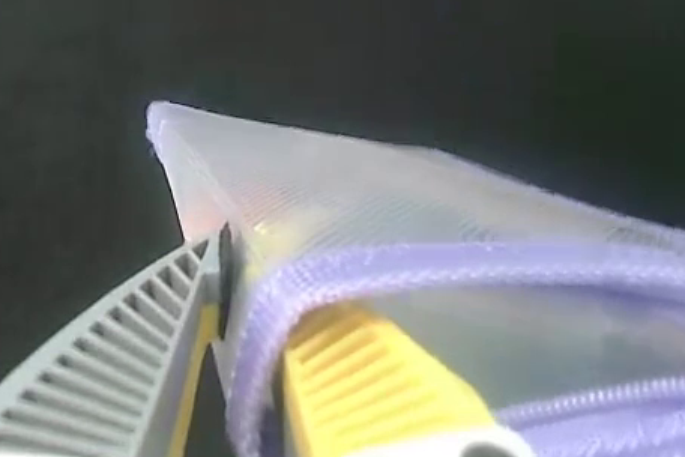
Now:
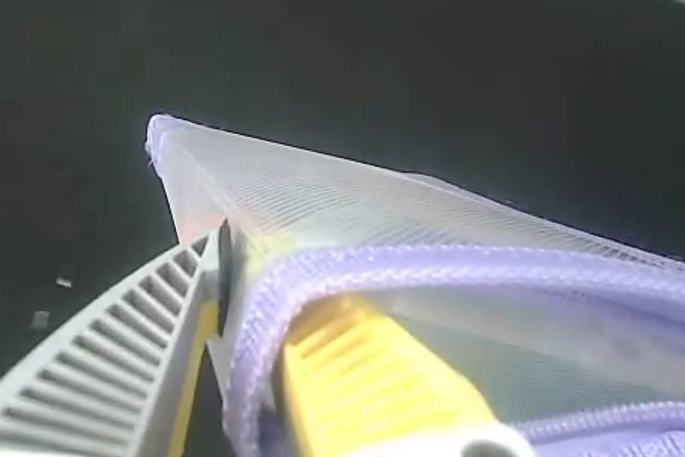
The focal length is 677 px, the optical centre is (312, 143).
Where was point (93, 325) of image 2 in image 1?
on the gripper
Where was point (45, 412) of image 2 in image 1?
on the gripper
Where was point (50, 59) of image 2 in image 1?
out of view
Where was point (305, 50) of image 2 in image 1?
[64, 13]
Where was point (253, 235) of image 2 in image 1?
moved
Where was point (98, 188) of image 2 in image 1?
out of view
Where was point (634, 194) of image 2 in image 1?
[423, 63]
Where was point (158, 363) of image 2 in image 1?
on the gripper
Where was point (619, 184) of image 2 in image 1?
[406, 57]
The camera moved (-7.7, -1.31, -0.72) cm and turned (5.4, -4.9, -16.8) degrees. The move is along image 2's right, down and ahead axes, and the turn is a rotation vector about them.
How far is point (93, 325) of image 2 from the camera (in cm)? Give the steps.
In image 1: it moves with the camera, so can't triangulate
Depth by eye ≈ 10.2 cm
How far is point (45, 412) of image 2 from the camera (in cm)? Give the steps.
In image 1: it moves with the camera, so can't triangulate
Depth by eye ≈ 8.5 cm
